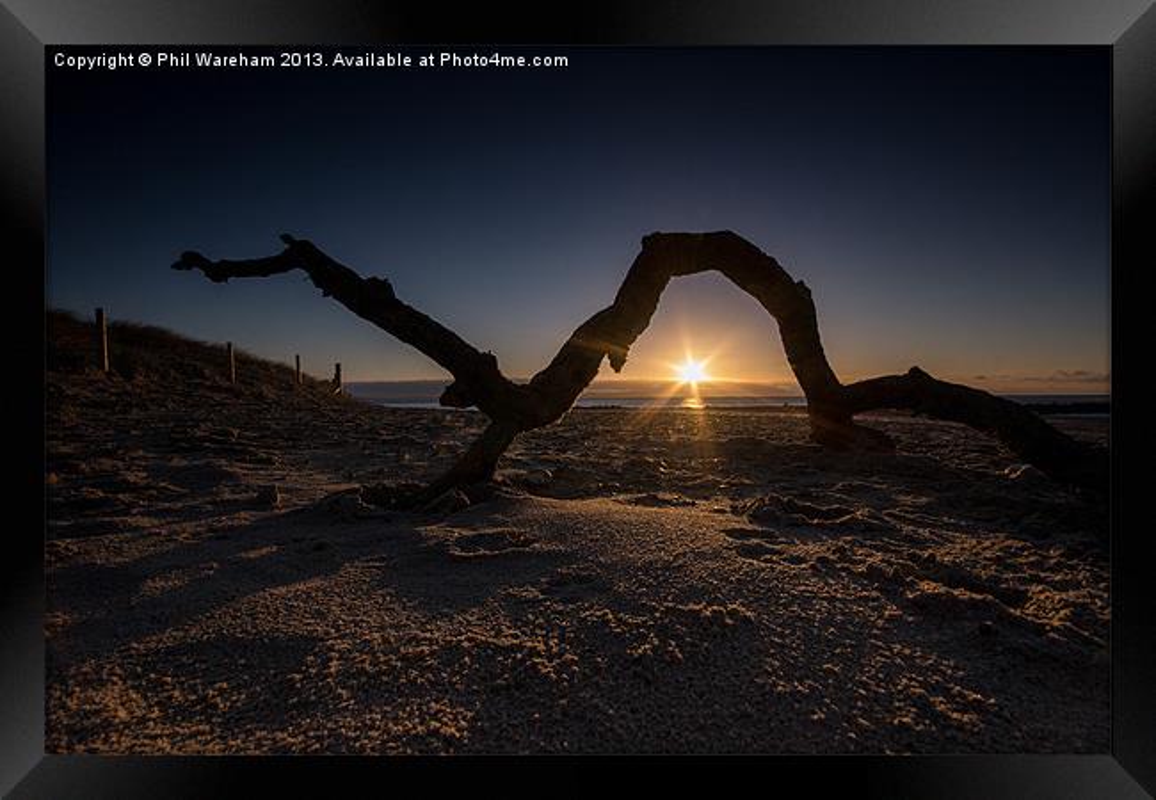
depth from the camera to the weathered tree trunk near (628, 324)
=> 1583 mm or so.
